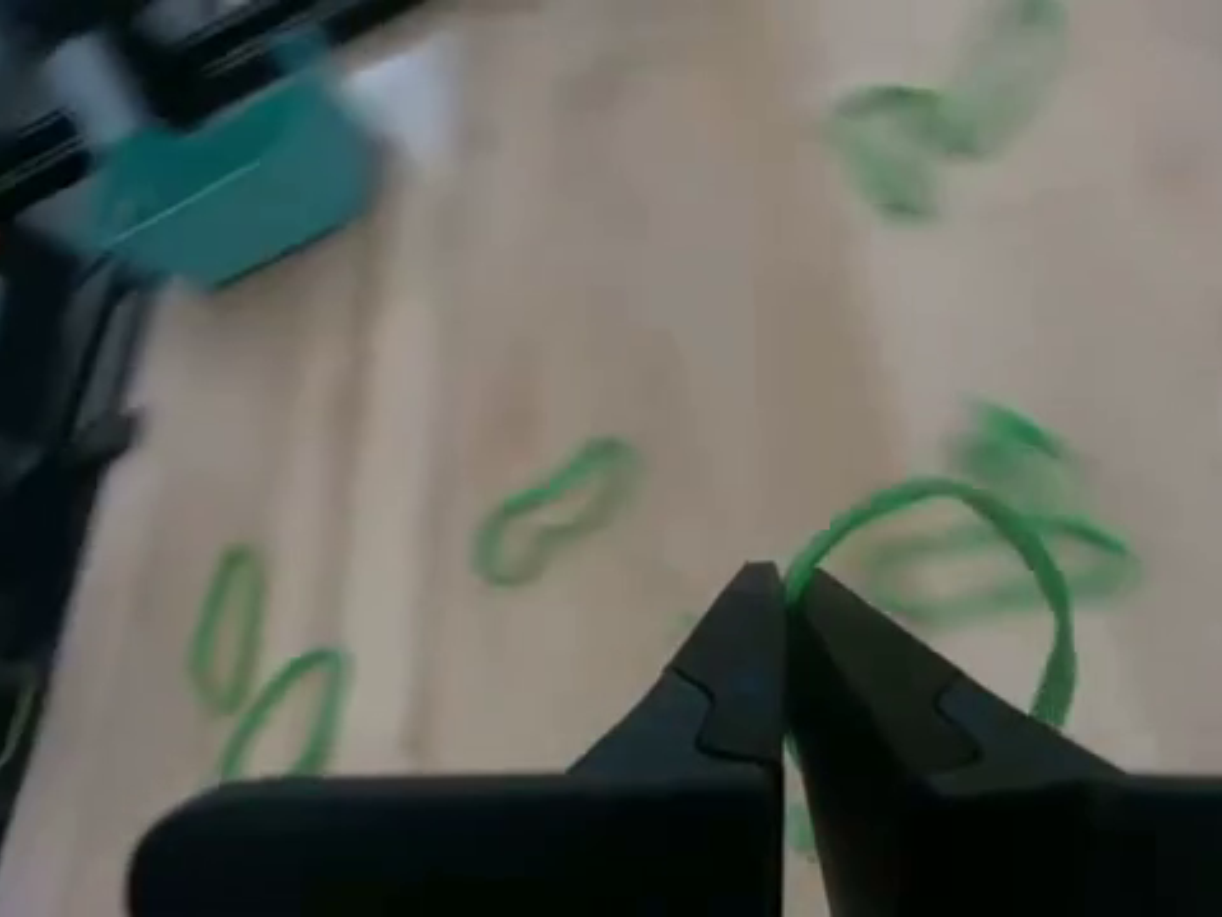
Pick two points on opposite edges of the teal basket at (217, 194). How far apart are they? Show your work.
Physical size: about 14.4 cm
Opposite edges: (119, 257), (345, 109)
Size in pixels = sqrt((345 - 119)^2 + (257 - 109)^2) = 270 px
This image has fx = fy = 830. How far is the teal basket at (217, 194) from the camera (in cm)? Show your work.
Depth = focal length * physical size / size in pixels = 830 * 14.4 / 270 = 44.3 cm
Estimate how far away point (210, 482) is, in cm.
41.2
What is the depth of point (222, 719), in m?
0.344
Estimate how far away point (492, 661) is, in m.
0.304
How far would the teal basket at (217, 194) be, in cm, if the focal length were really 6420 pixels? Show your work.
Depth = focal length * physical size / size in pixels = 6420 * 14.4 / 270 = 342.4 cm
